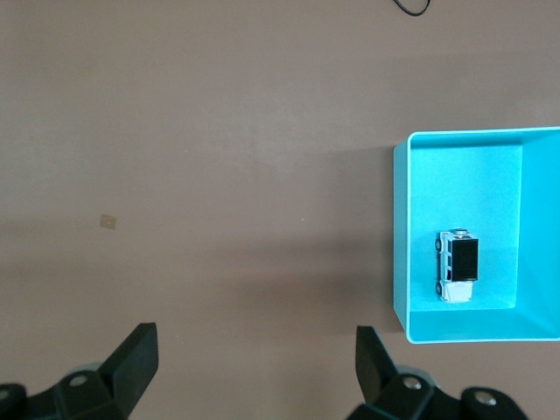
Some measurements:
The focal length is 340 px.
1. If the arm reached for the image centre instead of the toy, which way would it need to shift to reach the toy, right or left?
Right
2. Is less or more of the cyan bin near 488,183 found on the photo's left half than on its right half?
Less
